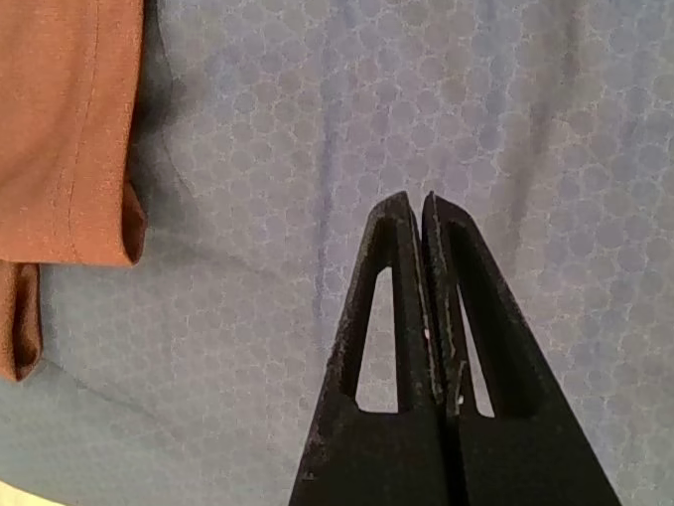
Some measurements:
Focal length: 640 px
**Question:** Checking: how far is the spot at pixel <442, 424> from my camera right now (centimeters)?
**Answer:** 8.2

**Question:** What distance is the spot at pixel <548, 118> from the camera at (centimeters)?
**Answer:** 15.9

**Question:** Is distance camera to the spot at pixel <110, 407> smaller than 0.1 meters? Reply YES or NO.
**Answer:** NO.

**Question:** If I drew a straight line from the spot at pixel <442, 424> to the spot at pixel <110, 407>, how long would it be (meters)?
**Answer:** 0.200

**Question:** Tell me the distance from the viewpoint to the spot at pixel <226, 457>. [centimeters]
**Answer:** 23.6

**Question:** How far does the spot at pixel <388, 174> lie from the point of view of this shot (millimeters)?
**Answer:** 179

